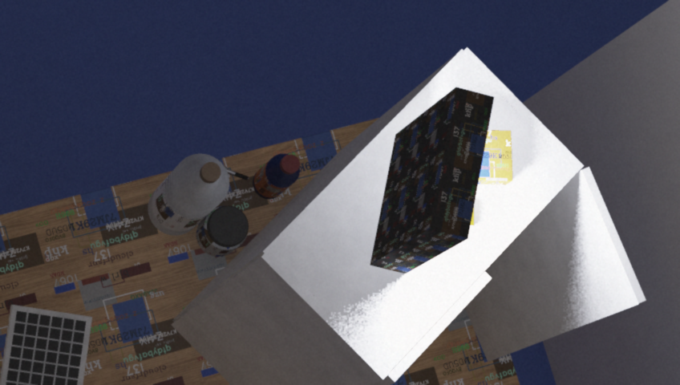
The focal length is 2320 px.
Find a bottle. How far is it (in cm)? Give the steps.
Position in the image: (188, 194)
Edge pixels: (168, 174), (208, 214)
Span in pixels = sqrt((208 - 168)**2 + (214 - 174)**2) = 57 px
Real span ~ 8.7 cm
Distance = focal length * real span / span in pixels = 2320 * 8.7 / 57 = 354.1 cm
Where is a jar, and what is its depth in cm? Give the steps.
Position in the image: (222, 231)
Edge pixels: (207, 215), (237, 246)
Span in pixels = sqrt((237 - 207)**2 + (246 - 215)**2) = 43 px
Real span ~ 6.9 cm
Distance = focal length * real span / span in pixels = 2320 * 6.9 / 43 = 372.3 cm
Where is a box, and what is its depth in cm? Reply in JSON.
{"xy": [432, 181], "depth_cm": 289.5}
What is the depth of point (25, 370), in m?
3.650
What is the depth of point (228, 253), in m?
3.771
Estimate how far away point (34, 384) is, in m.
3.652
